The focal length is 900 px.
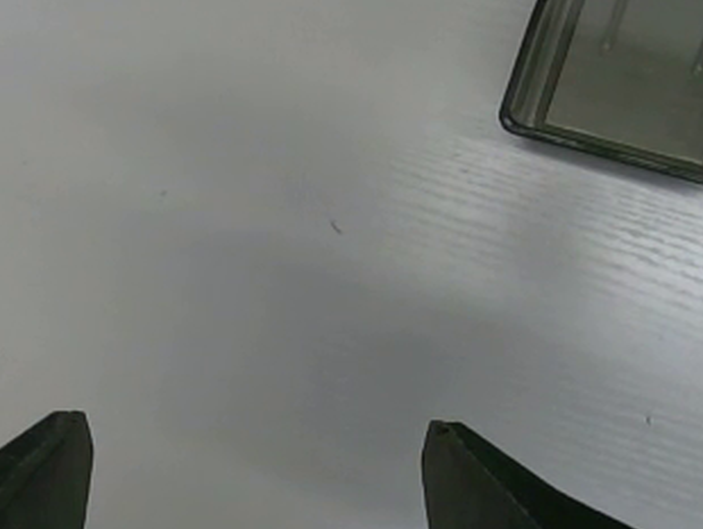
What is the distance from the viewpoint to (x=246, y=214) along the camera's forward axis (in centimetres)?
36.5

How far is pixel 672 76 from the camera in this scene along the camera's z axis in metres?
0.33

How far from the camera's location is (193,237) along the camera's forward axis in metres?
0.37

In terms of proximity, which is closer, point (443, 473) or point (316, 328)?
point (443, 473)

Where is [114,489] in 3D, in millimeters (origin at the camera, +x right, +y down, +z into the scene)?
(-105, 99, 383)

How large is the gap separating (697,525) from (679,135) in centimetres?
14.2

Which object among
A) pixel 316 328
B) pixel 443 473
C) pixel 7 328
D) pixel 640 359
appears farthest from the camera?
pixel 7 328

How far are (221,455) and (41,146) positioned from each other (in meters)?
0.15

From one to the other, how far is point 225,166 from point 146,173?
36mm

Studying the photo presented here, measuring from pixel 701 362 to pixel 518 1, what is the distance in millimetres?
148

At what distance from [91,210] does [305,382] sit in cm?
11.8

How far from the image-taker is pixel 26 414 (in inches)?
15.34

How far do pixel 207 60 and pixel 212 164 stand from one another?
42 millimetres

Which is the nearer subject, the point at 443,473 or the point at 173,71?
the point at 443,473

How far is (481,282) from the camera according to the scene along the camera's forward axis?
1.139ft

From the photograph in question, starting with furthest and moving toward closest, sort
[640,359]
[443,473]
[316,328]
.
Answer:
[316,328]
[640,359]
[443,473]

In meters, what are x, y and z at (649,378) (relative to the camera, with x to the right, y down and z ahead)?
(0.109, 0.042, 0.337)

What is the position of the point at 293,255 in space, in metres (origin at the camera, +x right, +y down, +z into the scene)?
(-0.024, -0.003, 0.362)

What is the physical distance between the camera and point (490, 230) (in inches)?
13.61

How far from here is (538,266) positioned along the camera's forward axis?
343mm

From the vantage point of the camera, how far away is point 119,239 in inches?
14.82

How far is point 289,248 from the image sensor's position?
36.2 centimetres
